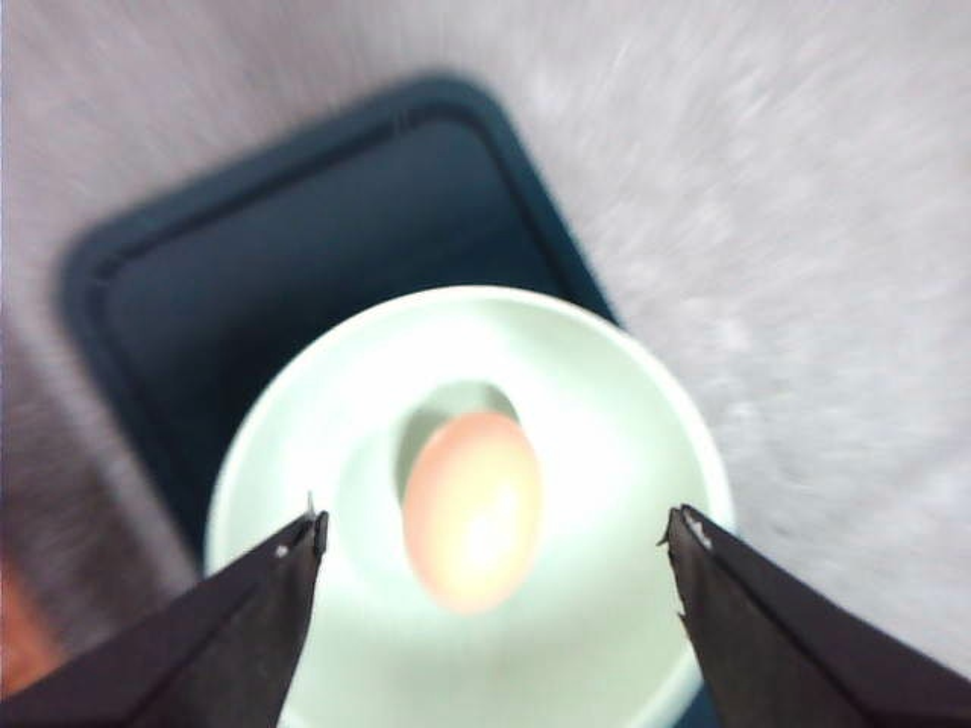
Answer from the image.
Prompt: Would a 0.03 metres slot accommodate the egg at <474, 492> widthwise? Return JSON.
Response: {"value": false}

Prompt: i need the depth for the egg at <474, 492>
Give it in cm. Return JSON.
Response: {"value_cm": 21.8}

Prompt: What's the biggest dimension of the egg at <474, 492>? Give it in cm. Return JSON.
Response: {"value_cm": 6.4}

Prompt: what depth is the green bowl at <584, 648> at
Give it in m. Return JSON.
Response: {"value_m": 0.211}

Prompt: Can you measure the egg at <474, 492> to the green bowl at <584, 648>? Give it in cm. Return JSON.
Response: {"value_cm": 5.8}

